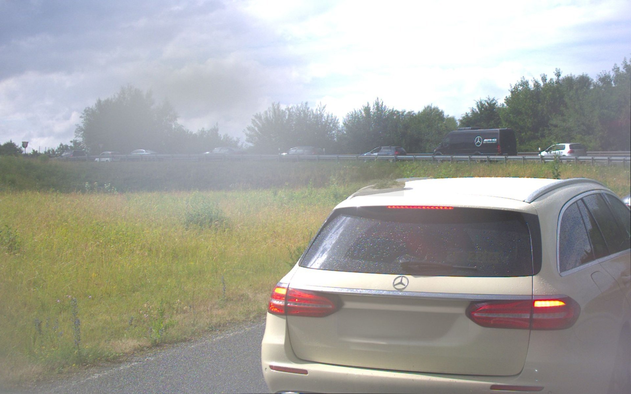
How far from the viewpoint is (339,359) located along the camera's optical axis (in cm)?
558

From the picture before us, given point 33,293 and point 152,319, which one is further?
point 33,293

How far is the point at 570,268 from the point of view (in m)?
5.28

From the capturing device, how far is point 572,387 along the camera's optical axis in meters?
5.22

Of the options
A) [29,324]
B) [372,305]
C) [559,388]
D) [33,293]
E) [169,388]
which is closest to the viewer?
[559,388]

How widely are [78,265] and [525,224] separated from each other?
39.9 feet

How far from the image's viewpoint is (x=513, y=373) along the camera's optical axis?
5264 millimetres

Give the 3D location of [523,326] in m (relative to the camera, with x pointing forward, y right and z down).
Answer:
(5.27, 0.99, 0.62)

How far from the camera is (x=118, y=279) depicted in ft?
48.8

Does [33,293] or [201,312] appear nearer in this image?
[201,312]

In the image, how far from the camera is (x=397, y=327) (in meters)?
5.52

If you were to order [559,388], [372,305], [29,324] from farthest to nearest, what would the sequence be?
[29,324]
[372,305]
[559,388]

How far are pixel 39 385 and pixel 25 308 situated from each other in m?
5.38

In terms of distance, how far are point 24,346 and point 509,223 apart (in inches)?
252

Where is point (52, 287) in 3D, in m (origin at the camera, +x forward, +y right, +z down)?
(15.21, -3.52, 1.27)

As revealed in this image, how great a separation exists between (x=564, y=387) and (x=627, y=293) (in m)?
1.17

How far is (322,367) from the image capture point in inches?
222

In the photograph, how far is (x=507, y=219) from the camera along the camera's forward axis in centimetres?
562

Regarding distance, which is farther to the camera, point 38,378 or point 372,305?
point 38,378

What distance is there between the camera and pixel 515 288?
534 cm

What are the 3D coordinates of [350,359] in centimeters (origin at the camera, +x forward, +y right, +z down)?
(555, 18, 81)

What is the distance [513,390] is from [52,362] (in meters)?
4.71

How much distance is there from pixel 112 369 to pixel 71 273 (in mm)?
7962
